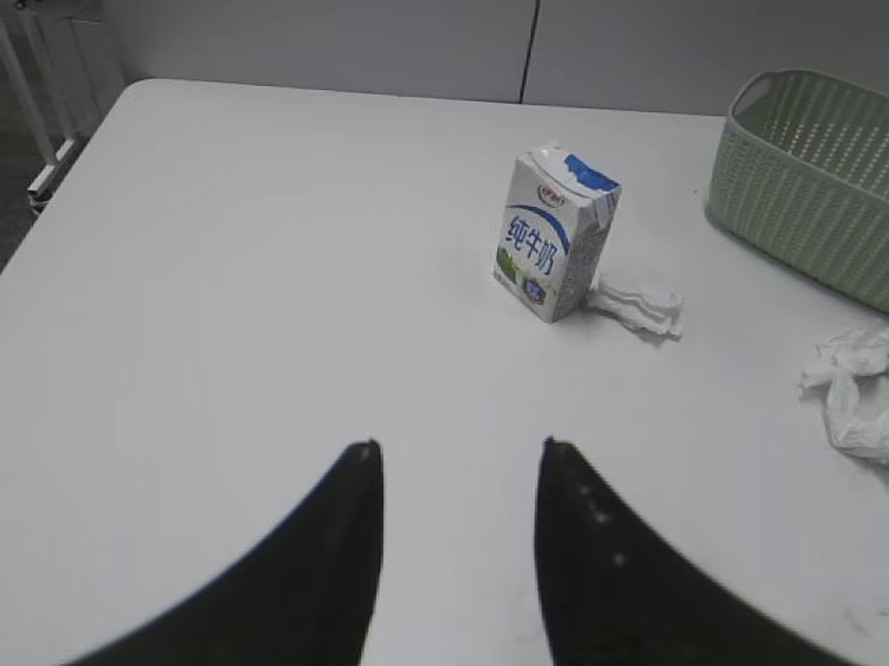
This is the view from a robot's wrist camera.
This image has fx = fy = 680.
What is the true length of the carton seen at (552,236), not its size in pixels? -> approx. 11.2 cm
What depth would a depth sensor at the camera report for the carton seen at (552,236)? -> approx. 44.6 cm
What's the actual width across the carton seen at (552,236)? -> approx. 7.2 cm
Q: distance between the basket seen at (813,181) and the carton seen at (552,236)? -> approx. 20.3 cm
